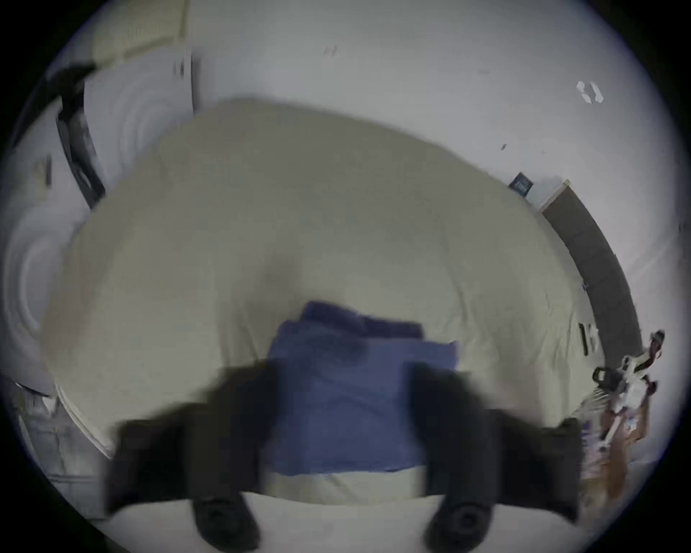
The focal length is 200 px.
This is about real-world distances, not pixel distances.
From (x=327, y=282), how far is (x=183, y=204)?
0.304 meters

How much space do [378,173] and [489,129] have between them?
83.4 centimetres

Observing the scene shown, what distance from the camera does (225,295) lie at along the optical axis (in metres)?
0.238

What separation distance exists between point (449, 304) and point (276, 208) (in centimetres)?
33.9

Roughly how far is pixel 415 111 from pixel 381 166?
0.558 m

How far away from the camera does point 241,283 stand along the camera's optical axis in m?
0.251

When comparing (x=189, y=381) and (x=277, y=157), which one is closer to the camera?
(x=189, y=381)

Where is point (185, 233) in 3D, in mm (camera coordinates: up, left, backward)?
(70, 257, -257)

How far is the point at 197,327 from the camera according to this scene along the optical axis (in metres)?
0.210

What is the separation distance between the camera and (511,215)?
65.9cm

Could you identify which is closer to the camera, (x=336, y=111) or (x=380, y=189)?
(x=380, y=189)

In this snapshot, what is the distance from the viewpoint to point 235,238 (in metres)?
0.278

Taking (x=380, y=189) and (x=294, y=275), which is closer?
(x=294, y=275)

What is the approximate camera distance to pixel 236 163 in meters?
0.354

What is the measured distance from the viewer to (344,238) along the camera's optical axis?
328 millimetres

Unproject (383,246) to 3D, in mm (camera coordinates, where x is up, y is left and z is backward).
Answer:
(53, -65, -342)

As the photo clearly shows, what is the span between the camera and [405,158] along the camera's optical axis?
0.562 meters

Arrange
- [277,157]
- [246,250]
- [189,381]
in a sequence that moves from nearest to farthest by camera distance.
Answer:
[189,381] → [246,250] → [277,157]

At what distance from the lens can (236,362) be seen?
20.7 centimetres

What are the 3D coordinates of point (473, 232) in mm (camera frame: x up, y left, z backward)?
(118, -335, -460)

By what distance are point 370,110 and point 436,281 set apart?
854 millimetres

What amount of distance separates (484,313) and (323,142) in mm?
565

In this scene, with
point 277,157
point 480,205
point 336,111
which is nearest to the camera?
point 277,157
